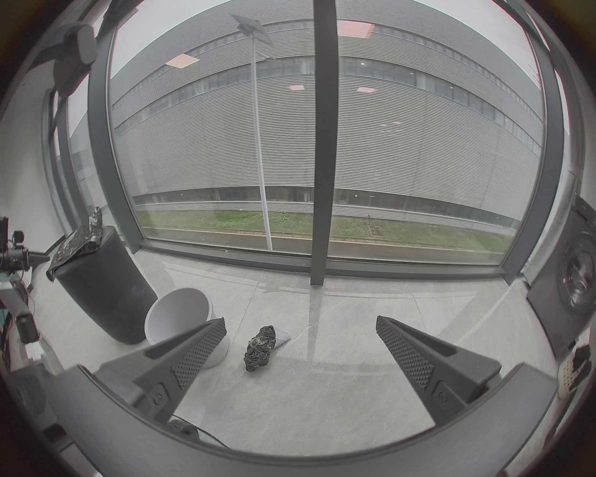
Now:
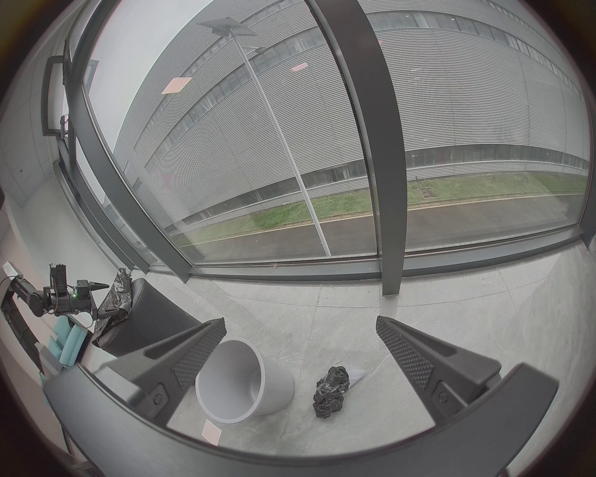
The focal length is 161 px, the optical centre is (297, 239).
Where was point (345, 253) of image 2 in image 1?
[287, 249]
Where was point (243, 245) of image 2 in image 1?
[204, 226]
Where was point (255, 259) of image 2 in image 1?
[209, 242]
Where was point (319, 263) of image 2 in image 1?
[263, 254]
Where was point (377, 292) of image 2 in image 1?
[306, 282]
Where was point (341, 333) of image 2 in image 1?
[273, 308]
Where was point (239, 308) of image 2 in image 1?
[187, 281]
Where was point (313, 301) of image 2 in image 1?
[254, 282]
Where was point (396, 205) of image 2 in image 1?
[324, 212]
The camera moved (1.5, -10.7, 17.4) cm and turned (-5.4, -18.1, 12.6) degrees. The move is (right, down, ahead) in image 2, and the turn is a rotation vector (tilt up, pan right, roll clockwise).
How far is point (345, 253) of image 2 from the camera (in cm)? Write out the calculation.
Same point in image 1: (287, 249)
Lens distortion: small
Corrected for the turn = (287, 249) rotated by (5.4, 18.1, -12.6) degrees = (339, 230)
Parallax in y = 230 − 253 = -23 px
Pixels from centre = 230 − 239 = -9 px
Depth = (focal length × move down − pixels from centre × move ahead) ÷ parallax = (161 × (-10.7) − (-9) × 17.4) ÷ (-23) = (-1722.7 − (-156.6)) ÷ (-23) = -1566.1 ÷ (-23) = 68.1 cm
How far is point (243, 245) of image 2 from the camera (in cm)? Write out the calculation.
Same point in image 1: (204, 226)
Lens distortion: too large to triangulate
Depth ≈ 84.7 cm
